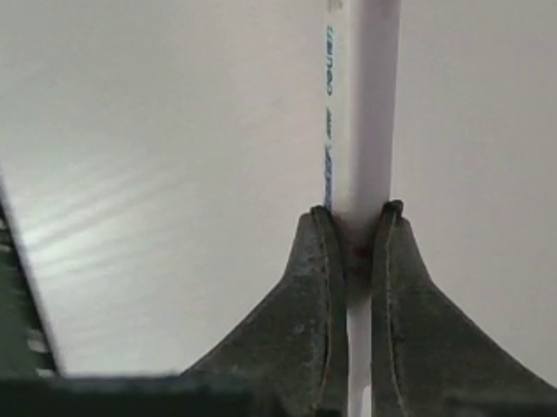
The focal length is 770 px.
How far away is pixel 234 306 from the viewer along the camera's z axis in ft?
0.948

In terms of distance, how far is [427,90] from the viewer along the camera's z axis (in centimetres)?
24.2

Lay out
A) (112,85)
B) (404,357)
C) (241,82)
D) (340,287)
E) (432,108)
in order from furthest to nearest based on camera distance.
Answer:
(112,85)
(241,82)
(432,108)
(340,287)
(404,357)

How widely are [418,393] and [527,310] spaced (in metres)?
0.181

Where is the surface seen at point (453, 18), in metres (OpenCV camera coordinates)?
(0.056, -0.060, 0.234)

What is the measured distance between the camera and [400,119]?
0.813 feet

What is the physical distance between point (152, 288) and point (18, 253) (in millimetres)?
67

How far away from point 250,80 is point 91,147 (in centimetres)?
7.5

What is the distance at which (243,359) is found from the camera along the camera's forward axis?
8.3cm

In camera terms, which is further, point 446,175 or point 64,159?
point 64,159

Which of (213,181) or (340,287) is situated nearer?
(340,287)

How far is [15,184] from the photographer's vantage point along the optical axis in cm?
32.8

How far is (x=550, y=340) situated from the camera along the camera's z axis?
23.7 centimetres

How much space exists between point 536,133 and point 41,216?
0.660 ft

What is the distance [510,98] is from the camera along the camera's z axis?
23.0cm

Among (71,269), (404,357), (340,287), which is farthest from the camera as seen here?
(71,269)

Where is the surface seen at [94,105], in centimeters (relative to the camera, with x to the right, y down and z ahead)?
(-7.0, -4.1, 30.3)

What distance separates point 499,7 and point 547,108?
3.5cm

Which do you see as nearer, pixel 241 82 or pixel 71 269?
pixel 241 82

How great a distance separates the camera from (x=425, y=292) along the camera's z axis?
0.103m

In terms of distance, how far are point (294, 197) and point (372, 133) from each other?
0.145 m

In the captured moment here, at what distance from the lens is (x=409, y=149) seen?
0.813 feet

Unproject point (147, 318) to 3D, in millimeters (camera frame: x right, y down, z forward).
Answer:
(-49, 42, 307)
